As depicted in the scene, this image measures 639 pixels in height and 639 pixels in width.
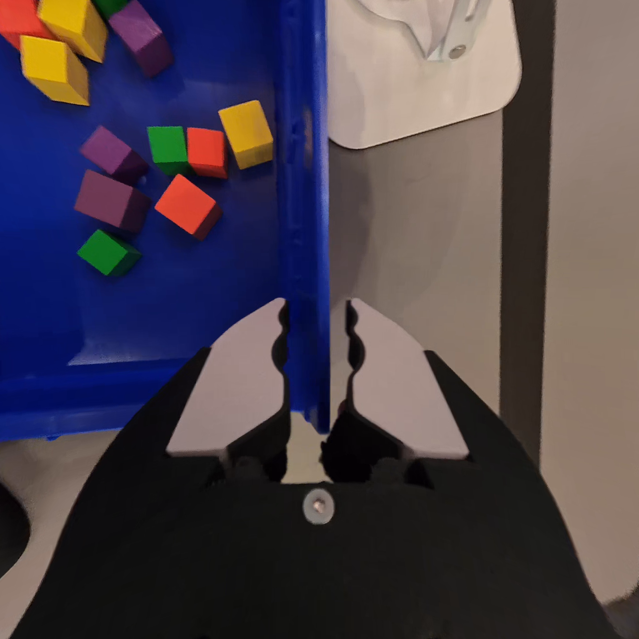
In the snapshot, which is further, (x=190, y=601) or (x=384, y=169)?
(x=384, y=169)

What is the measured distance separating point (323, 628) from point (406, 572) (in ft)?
0.047

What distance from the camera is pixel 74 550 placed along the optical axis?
0.047 meters

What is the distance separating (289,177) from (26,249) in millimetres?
176

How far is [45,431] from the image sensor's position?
0.468ft

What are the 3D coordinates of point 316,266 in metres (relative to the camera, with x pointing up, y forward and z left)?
(0.022, 0.109, 0.001)

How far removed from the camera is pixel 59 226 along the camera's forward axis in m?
0.173

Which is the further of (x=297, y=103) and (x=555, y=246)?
(x=555, y=246)

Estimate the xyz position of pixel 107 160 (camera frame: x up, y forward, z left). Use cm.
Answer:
(9.1, 15.5, 12.2)

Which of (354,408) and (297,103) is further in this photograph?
(297,103)

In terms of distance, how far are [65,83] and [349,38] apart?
0.586 feet

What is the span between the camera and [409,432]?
0.219 ft

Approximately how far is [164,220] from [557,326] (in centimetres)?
34.7

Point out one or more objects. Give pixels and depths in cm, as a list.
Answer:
- green cube (107, 252): 16.2 cm
- cube-filled box (304, 207): 11.9 cm
- red cube (186, 205): 16.1 cm
- white rounded plate (422, 69): 19.8 cm
- dark strip (522, 276): 24.0 cm

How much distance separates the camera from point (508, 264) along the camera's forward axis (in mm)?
236

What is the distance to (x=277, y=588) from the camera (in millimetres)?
40

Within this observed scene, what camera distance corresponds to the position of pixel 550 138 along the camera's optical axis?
0.226m

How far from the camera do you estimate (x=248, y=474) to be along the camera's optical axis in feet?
0.188
